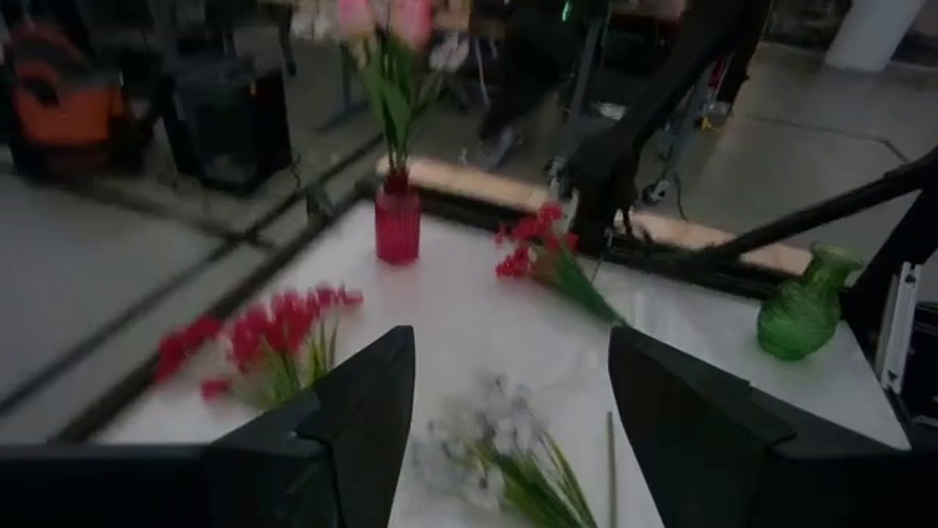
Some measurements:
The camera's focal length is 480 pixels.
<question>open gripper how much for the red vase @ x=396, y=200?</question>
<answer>roughly 0.055 m</answer>
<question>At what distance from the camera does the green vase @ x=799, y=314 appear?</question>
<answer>roughly 0.529 m</answer>
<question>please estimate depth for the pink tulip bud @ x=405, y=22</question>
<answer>roughly 0.409 m</answer>
